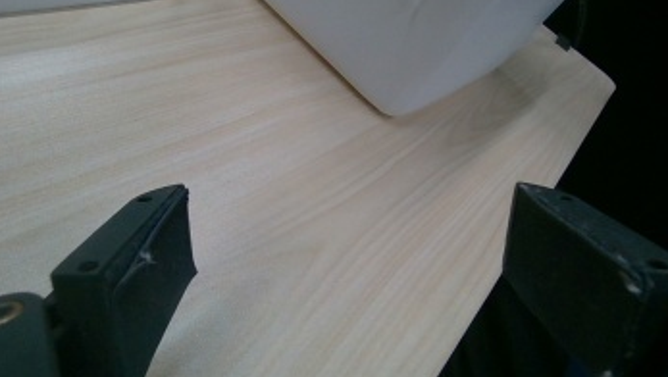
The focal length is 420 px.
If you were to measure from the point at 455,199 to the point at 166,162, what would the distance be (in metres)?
0.167

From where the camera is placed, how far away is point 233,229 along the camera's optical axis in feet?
0.610

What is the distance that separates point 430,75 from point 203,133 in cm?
13.8

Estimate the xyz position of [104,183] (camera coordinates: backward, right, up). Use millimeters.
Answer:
(-171, -97, 2)

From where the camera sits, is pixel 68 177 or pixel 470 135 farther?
pixel 470 135

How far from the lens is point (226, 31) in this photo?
10.59 inches

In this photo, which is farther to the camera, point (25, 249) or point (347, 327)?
point (347, 327)

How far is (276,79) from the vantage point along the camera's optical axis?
0.862ft

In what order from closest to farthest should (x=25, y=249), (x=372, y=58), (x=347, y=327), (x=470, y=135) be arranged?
(x=25, y=249) < (x=347, y=327) < (x=372, y=58) < (x=470, y=135)

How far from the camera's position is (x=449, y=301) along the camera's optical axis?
21.0cm

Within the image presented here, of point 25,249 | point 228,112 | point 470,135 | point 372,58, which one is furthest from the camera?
point 470,135

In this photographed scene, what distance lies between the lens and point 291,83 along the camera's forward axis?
26.7cm

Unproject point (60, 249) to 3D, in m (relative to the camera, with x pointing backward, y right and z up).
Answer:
(-0.149, -0.102, -0.023)

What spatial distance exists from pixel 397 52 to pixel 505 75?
20.2 cm

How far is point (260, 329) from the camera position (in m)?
0.165

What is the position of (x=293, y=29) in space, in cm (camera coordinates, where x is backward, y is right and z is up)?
(-30.6, -3.0, 11.8)

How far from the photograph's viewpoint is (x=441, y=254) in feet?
0.742

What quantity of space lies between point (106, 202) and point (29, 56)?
3.56 inches

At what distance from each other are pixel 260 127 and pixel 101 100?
81 mm

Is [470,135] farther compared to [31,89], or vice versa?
[470,135]

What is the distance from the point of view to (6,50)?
18.6cm

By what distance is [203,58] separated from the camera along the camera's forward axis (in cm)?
24.4

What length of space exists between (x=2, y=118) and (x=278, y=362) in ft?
0.502
